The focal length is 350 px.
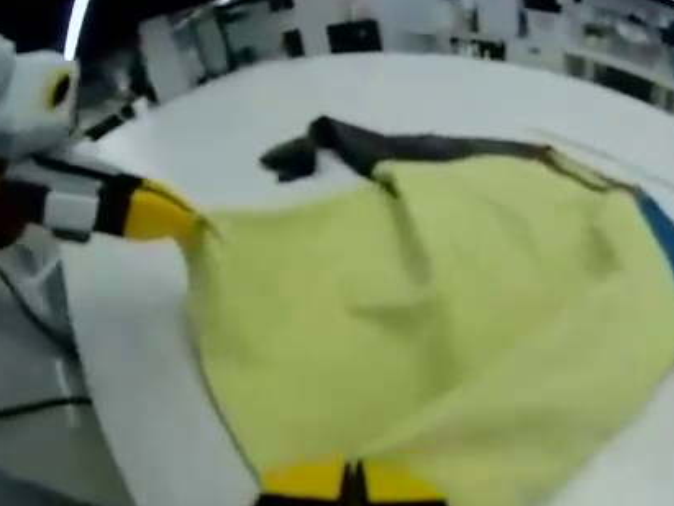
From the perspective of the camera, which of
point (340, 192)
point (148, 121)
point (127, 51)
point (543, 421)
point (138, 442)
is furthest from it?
point (127, 51)

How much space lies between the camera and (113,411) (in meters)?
0.177

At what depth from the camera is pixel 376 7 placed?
2236 millimetres

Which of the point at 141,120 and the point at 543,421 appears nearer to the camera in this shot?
the point at 543,421

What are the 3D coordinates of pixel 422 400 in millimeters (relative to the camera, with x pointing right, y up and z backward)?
(42, -72, -155)

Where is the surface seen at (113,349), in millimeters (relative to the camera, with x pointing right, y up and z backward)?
(-177, -70, -223)

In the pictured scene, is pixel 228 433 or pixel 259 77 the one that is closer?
pixel 228 433

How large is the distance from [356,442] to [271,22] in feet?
19.450

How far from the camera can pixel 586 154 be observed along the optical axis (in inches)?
13.75

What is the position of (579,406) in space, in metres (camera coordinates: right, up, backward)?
(0.120, -0.071, -0.126)

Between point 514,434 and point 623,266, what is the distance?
16.7 centimetres

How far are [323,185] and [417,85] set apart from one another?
1.531 ft

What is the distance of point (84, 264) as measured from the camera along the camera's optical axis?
0.345 meters

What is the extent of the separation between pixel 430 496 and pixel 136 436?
18.0cm

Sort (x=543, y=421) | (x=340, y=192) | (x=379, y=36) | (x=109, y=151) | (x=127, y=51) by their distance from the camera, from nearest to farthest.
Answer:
(x=543, y=421)
(x=340, y=192)
(x=109, y=151)
(x=379, y=36)
(x=127, y=51)

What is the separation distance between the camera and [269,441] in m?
0.152

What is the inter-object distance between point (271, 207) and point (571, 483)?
32.2 cm

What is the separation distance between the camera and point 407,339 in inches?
7.35

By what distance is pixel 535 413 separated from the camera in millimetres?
127

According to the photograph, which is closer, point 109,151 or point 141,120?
point 109,151

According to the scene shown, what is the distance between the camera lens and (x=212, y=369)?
19.3 centimetres

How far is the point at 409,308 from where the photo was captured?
204 mm

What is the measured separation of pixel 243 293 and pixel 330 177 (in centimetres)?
17.6
